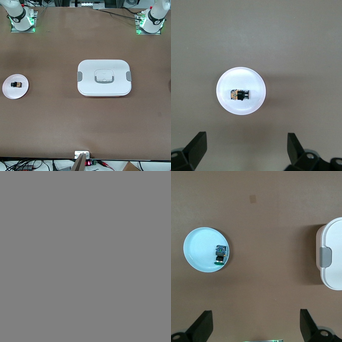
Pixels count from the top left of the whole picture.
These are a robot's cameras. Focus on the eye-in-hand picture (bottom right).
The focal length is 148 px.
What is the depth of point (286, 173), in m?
0.556
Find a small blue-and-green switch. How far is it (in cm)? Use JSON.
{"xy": [221, 254], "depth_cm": 58.7}
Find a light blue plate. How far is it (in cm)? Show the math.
Pixel: (198, 247)
Edges: (183, 249), (229, 249)
Size in pixels = 229 - 183 = 46 px
Actual size: about 18.8 cm
Distance = focal length * actual size / size in pixels = 148 * 18.8 / 46 = 60.5 cm
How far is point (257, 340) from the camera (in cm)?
70.6
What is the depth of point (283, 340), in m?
0.706
